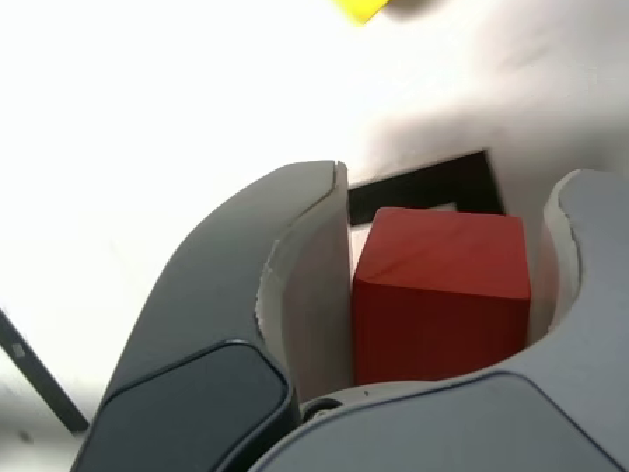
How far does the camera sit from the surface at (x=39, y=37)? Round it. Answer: The depth is 22 cm.
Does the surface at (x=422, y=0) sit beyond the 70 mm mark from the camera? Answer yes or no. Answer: Yes.
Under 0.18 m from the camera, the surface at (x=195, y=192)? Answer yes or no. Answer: No.
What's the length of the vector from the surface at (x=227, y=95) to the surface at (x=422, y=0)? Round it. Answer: 8 cm or so.
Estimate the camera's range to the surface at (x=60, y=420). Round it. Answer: Estimated at 35 cm.
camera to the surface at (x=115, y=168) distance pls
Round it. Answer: I'd estimate 24 cm.
